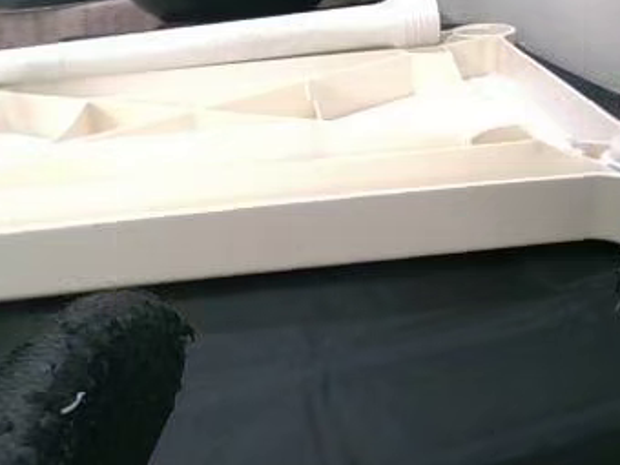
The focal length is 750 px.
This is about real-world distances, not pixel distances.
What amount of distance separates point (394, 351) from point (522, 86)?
315mm

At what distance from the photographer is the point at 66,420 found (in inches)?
2.74

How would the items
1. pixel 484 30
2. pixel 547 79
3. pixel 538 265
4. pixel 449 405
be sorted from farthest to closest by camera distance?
pixel 484 30 > pixel 547 79 > pixel 538 265 > pixel 449 405

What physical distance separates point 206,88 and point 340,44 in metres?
0.110

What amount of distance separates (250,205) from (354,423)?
4.91 inches

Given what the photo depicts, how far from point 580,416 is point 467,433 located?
1.56 inches

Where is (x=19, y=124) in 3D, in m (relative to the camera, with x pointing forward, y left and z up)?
(0.561, 0.214, 0.080)

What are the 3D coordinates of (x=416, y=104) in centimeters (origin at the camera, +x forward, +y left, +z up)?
(53.5, -7.8, 9.3)

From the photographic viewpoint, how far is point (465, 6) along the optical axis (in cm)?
79.0

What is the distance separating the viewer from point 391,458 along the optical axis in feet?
0.774

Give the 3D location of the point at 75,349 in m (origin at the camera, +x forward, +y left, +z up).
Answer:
(0.076, 0.024, -0.012)

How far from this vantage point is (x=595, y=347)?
27.4 cm

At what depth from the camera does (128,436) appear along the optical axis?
0.082 m

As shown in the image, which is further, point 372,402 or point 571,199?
point 571,199

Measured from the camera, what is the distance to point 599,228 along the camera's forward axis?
0.339 metres

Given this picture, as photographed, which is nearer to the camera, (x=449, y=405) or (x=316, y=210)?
(x=449, y=405)

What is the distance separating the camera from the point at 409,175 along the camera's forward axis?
0.367 metres

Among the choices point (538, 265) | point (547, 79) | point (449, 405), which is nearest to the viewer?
point (449, 405)

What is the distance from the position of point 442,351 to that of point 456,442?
0.166ft

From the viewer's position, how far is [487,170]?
1.200 feet

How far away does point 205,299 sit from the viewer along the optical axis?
33.4 centimetres

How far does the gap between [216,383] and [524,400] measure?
0.114 meters

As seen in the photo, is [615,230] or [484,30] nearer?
[615,230]
